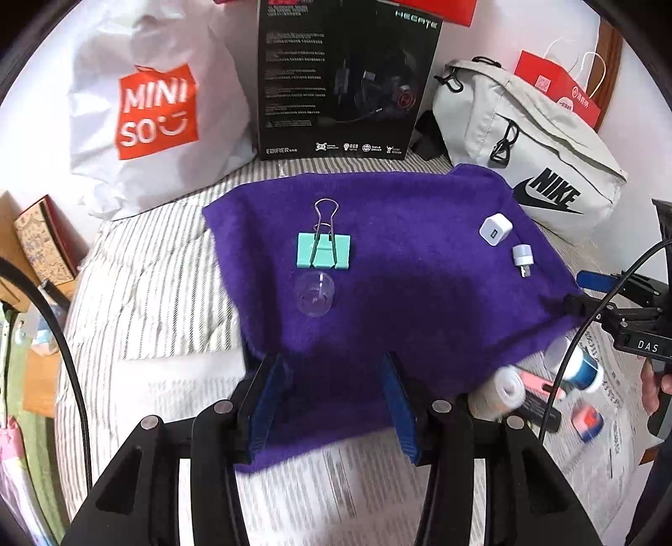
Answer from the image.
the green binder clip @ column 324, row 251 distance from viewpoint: 0.202 m
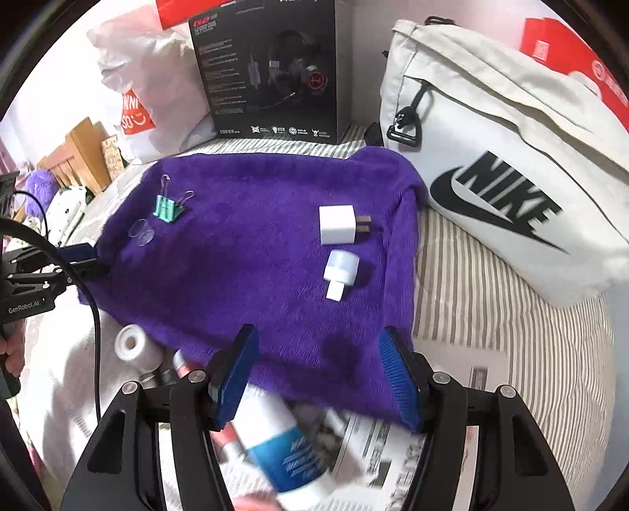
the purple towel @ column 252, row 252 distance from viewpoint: 0.209 m
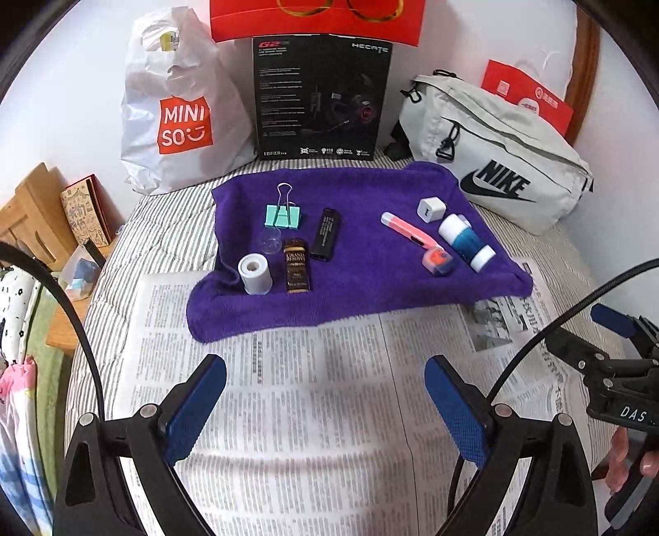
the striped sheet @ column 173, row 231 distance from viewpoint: 0.302 m
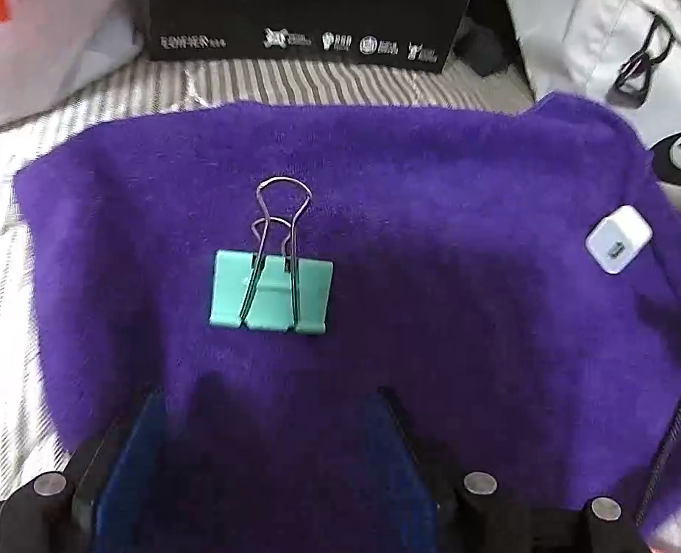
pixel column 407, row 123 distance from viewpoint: 0.205 m
